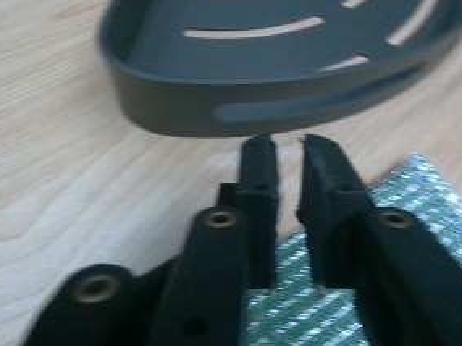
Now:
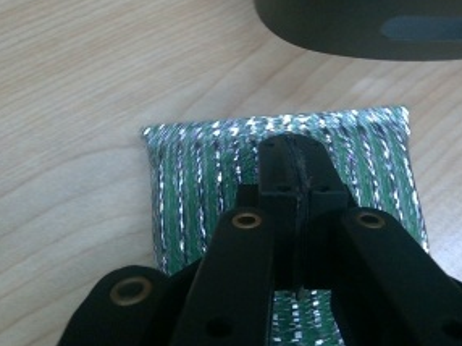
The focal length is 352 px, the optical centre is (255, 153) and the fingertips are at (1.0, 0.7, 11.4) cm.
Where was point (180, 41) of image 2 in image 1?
[49, 139]
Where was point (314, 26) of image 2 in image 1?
[162, 118]
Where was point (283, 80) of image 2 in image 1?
[142, 164]
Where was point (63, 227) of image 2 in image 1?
out of view
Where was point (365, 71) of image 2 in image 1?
[216, 148]
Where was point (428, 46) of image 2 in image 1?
[262, 122]
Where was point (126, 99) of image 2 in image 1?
out of view
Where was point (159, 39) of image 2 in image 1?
[29, 139]
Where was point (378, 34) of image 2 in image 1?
[215, 119]
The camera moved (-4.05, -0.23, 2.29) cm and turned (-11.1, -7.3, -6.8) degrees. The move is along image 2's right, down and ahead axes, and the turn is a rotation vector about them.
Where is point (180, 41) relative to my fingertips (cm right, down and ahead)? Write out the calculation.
Same point in image 1: (49, 139)
Lens distortion: small
Without the rotation = (49, 139) rotated by (11.1, 7.3, 6.8) degrees = (107, 51)
Disparity in x = 107 - 180 = -73 px
Pixels from centre = 107 - 255 = -148 px
Depth = (focal length * move right - pixels from centre * move ahead) / disparity = (352 * (-4.05) - (-148) * 2.29) / (-73) = (-1425.6 - (-338.92)) / (-73) = -1086.68 / (-73) = 14.9 cm
Right of the camera = (x - centre x) * depth / focal length = (180 - 255) * 14.9 / 352 = -3.2 cm
Down from the camera = (y - centre y) * depth / focal length = (41 - 153) * 14.9 / 352 = -4.7 cm
Offset = (right, down, depth) - fingertips = (-3.2, -4.7, 14.9) - (1.0, 0.7, 11.4) = (-4.2, -5.4, 3.5) cm
Is that point where the fingertips would close? no
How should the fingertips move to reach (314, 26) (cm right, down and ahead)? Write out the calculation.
Same point in image 1: (162, 118)
Lens distortion: small
Without the rotation = (162, 118) rotated by (11.1, 7.3, 6.8) degrees = (215, 40)
Disparity in x = 215 - 314 = -99 px
Pixels from centre = 215 - 255 = -40 px
Depth = (focal length * move right - pixels from centre * move ahead) / disparity = (352 * (-4.05) - (-40) * 2.29) / (-99) = (-1425.6 - (-91.6)) / (-99) = -1334 / (-99) = 13.5 cm
Right of the camera = (x - centre x) * depth / focal length = (314 - 255) * 13.5 / 352 = 2.3 cm
Down from the camera = (y - centre y) * depth / focal length = (26 - 153) * 13.5 / 352 = -4.9 cm
Offset = (right, down, depth) - fingertips = (2.3, -4.9, 13.5) - (1.0, 0.7, 11.4) = (1.3, -5.6, 2.1) cm
Is that point where the fingertips would close? no
